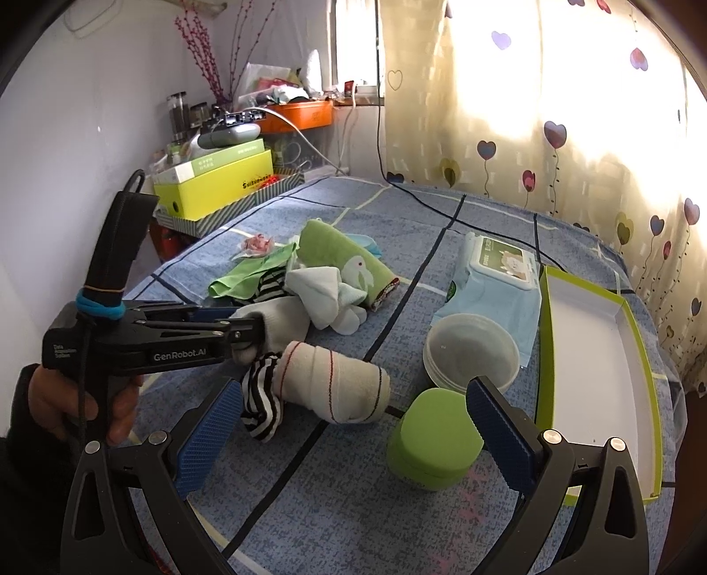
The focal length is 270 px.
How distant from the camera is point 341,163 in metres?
0.775

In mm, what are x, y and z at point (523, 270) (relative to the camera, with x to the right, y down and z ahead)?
(164, -29, 223)

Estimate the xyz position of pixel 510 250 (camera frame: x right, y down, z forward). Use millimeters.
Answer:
(171, -55, 256)

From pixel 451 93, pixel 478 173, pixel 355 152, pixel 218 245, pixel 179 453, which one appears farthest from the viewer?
pixel 355 152

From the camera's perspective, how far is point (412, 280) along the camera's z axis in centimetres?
32.1

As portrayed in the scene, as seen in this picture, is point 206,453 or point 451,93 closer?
point 206,453

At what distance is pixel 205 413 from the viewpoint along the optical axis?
7.5 cm

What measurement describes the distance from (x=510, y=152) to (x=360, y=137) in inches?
16.90

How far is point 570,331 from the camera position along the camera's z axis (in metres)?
0.244

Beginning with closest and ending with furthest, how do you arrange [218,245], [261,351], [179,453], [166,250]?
[179,453], [261,351], [218,245], [166,250]

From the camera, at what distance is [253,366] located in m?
0.199

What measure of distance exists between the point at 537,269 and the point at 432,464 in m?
0.345

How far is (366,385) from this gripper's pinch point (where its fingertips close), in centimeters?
4.9

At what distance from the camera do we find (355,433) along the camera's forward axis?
18.4 cm

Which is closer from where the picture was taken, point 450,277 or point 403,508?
point 403,508

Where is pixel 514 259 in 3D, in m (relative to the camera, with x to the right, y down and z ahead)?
(0.164, -0.042, 0.240)

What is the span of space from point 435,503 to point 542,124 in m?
0.699

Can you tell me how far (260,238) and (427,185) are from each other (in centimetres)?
44.8

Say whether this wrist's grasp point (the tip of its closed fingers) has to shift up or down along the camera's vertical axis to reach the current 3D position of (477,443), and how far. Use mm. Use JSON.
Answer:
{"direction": "down", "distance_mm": 40}

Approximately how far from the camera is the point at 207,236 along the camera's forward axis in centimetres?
42.1

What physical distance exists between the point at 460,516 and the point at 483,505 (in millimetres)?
19

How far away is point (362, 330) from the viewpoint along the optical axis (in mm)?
263

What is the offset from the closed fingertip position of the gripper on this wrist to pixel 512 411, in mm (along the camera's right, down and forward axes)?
(53, 1, -54)

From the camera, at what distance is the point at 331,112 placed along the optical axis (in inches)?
26.11

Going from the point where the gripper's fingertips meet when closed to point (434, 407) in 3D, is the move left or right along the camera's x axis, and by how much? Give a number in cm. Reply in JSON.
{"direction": "right", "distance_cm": 4.5}

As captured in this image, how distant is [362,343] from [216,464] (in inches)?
6.56

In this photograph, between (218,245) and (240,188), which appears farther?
(240,188)
